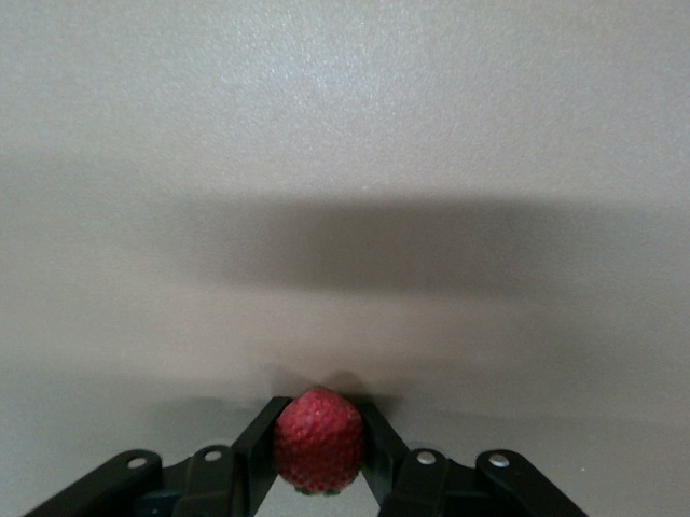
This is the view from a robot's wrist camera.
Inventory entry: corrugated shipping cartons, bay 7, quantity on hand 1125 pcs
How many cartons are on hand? 1125 pcs
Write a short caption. Strawberry held in a black gripper
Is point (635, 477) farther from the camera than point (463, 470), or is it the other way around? point (635, 477)
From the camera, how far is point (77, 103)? 12.9 centimeters
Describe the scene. A black two-fingered gripper holds a red strawberry at the bottom of the view. Behind it is a plain, pale grey surface with a soft, dark shadow across the middle.
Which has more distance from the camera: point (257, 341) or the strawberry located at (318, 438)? point (257, 341)
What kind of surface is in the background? A plain, light grey surface
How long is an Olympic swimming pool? 50 metres
